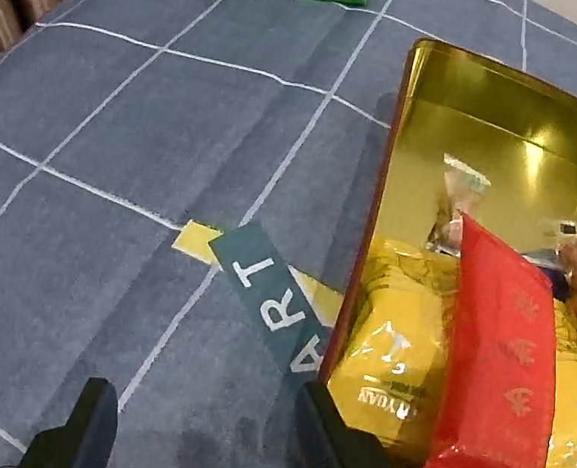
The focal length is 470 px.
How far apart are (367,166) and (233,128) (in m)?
0.08

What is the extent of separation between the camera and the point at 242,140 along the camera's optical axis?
0.849 feet

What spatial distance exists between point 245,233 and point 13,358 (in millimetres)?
126

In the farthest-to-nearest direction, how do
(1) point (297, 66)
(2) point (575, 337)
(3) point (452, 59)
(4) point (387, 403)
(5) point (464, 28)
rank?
(5) point (464, 28) → (1) point (297, 66) → (3) point (452, 59) → (2) point (575, 337) → (4) point (387, 403)

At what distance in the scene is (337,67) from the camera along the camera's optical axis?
303 mm

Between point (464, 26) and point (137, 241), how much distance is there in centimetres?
33.1

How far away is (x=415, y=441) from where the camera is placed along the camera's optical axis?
149 millimetres

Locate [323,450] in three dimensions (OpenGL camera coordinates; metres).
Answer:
(0.009, -0.044, -0.089)

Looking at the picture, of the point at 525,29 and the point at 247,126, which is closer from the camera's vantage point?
the point at 247,126

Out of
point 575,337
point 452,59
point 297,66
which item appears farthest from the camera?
point 297,66

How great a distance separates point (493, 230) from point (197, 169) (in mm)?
166

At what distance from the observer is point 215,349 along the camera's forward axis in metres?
0.19

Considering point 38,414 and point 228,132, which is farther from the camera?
point 228,132

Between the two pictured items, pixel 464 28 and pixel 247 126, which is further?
pixel 464 28

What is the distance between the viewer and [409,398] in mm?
155

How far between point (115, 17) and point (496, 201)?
31.2 centimetres

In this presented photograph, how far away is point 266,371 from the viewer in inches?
7.40

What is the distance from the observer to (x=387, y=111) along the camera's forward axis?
283 millimetres

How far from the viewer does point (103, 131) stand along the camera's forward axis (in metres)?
0.26

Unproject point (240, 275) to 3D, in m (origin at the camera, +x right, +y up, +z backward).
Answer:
(-0.022, -0.019, -0.211)

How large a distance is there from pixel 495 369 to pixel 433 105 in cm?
19.8

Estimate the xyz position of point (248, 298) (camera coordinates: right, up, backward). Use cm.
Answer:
(-1.7, -2.9, -20.5)

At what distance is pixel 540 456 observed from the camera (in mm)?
134
